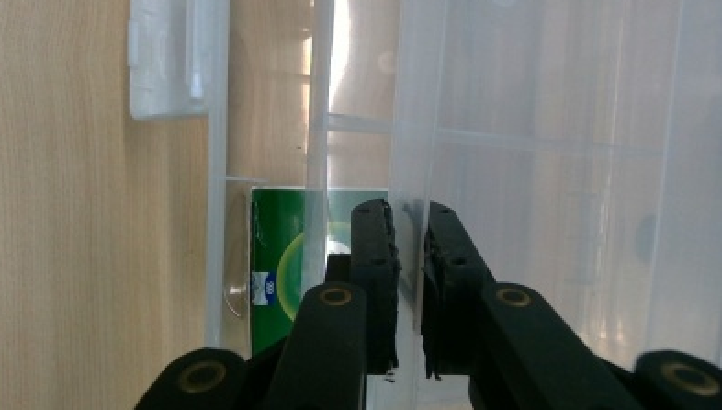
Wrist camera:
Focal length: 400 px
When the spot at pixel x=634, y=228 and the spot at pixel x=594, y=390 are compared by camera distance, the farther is the spot at pixel x=634, y=228.
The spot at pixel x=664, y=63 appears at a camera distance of 23.0 centimetres.
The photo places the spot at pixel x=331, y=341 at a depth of 6.4 centimetres.
